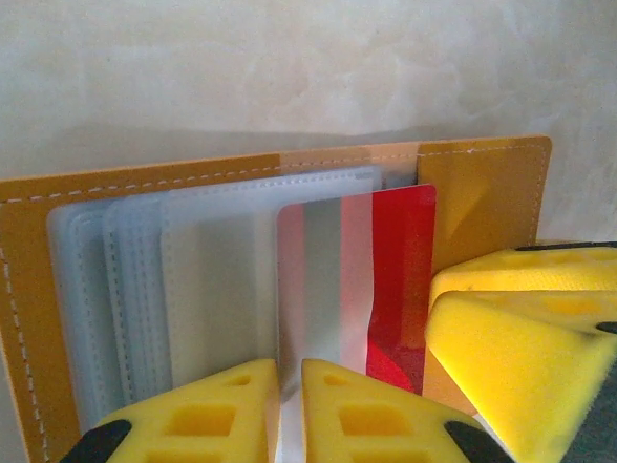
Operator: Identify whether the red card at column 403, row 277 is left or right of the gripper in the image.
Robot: right
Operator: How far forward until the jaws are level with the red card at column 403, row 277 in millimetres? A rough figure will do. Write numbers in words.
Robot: twenty-eight millimetres
